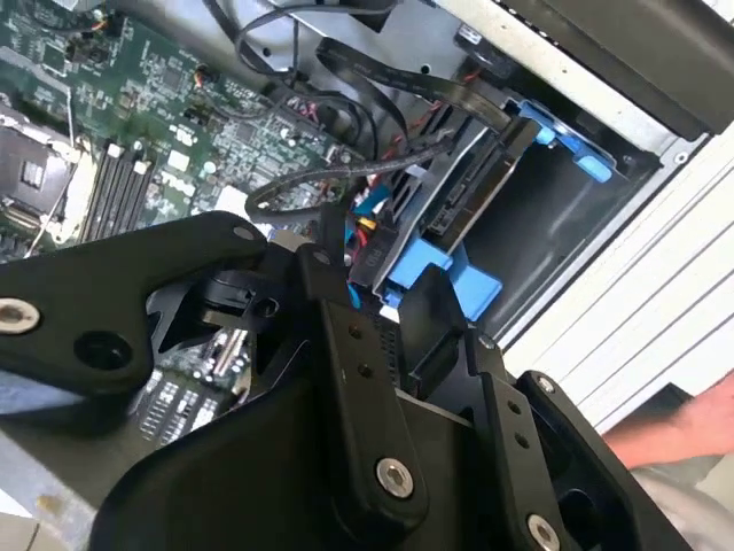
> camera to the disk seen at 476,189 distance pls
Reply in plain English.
The disk seen at 476,189 lies at roughly 21.0 centimetres from the camera.
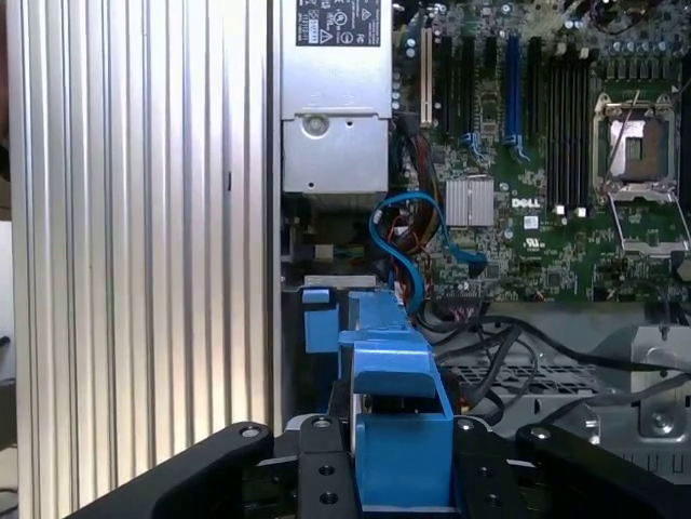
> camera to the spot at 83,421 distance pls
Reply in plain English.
The spot at 83,421 lies at roughly 41.9 centimetres from the camera.
